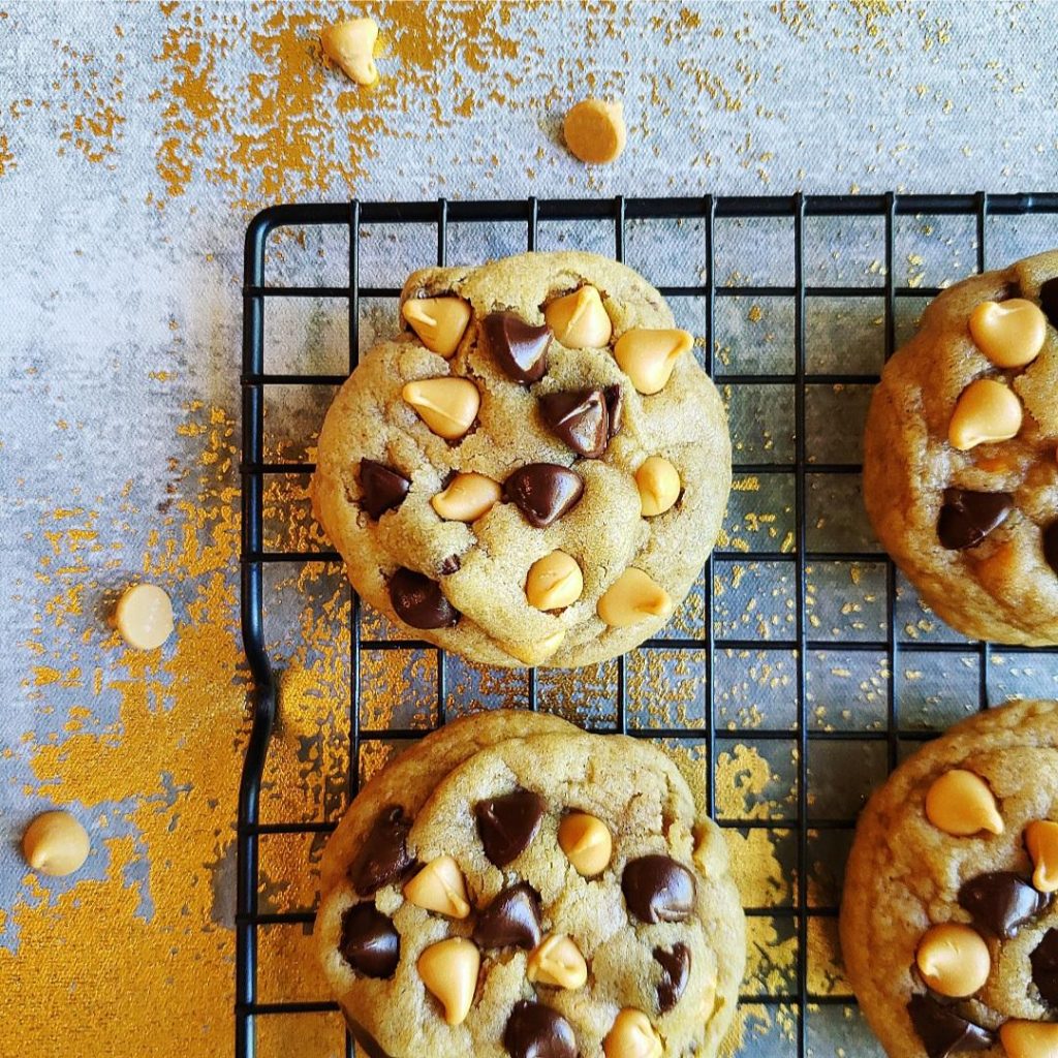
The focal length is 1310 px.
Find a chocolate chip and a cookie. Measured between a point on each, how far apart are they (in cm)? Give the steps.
Chocolate chip: at (383, 852), depth ≈ 23.0 cm
Cookie: at (528, 463), depth ≈ 22.7 cm
Offset in the image plane ≈ 7.3 cm
Depth offset = 23.0 − 22.7 = 0.3 cm
Distance = √(offset in the image plane² + depth offset²) = √(7.3² + 0.3²) = 7.3 cm
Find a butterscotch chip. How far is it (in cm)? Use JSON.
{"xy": [444, 404], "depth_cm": 22.5}
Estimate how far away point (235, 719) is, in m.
0.280
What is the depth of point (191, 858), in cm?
27.9
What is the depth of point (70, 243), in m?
0.280
